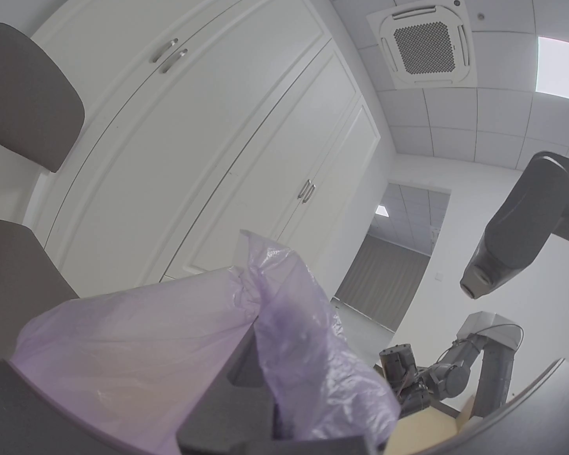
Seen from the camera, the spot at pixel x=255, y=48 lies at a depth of 58.2 centimeters.
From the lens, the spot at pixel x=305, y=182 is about 96.4 centimeters away.
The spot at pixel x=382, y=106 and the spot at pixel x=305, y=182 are 218.1 centimeters apart.
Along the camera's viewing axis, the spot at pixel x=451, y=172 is 219.5 centimeters out.
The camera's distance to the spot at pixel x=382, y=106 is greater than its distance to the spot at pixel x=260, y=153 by 145.1 centimeters.
